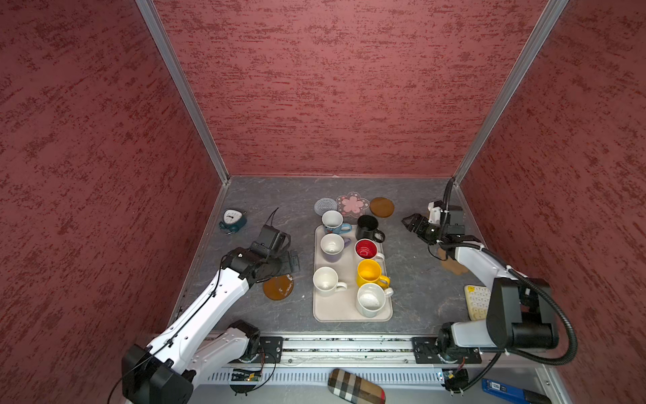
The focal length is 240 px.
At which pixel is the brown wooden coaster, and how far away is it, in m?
(382, 207), 1.117 m
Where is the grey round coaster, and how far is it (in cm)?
(322, 205), 111.9 cm
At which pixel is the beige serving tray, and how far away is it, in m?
(354, 284), 0.877 m
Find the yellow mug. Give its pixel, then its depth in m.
(368, 271), 0.895 m
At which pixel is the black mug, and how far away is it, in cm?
(366, 224), 95.4 cm
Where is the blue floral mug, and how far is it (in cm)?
(332, 220), 100.2 cm
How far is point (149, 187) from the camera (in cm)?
76.1
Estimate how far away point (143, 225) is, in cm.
73.7
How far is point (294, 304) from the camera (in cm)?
85.3
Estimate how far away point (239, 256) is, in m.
0.54
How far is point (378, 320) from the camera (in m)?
0.81
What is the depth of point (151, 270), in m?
0.77
